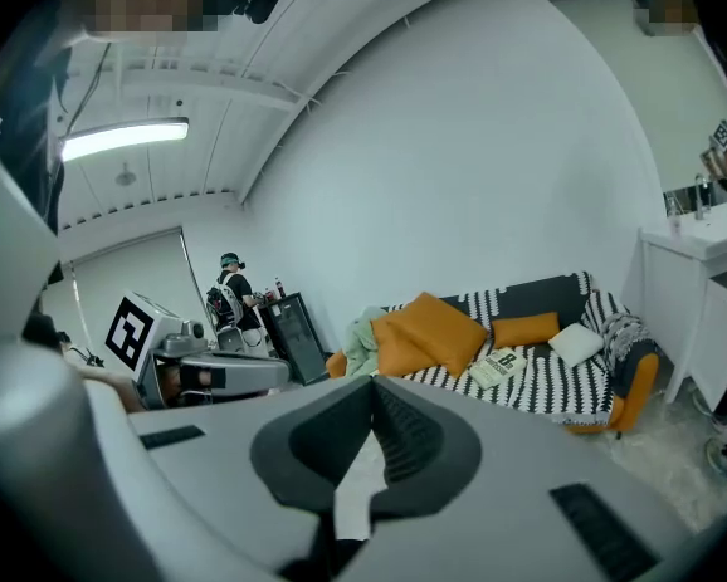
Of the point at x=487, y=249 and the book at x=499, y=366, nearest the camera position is the book at x=499, y=366.
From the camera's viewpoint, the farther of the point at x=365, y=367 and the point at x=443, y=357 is the point at x=365, y=367.
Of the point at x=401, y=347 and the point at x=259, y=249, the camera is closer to the point at x=401, y=347.
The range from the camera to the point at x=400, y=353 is 42.9 inches.
